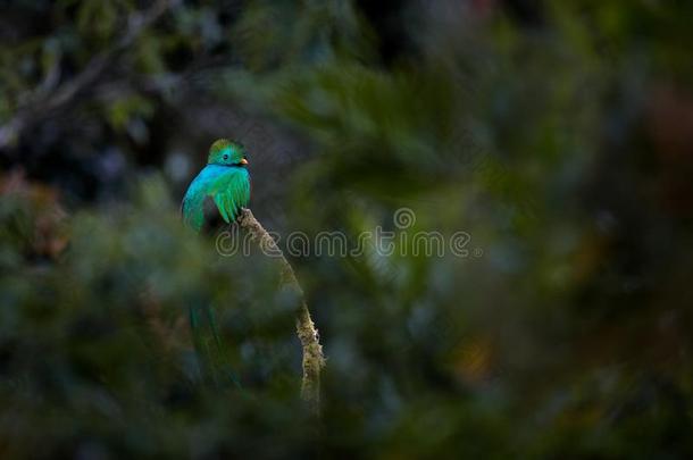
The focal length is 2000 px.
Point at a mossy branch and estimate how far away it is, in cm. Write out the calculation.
Pixel: (301, 318)
Edge pixels: (249, 209), (317, 411)
Apparent span = √((317 − 249)² + (411 − 209)²) = 213 px
Real span ≈ 42.0 cm
Distance = focal length × real span ÷ apparent span = 2000 × 42.0 ÷ 213 = 394.4 cm
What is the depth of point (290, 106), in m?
3.926
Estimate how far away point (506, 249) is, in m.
3.576
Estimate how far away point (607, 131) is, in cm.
336.9
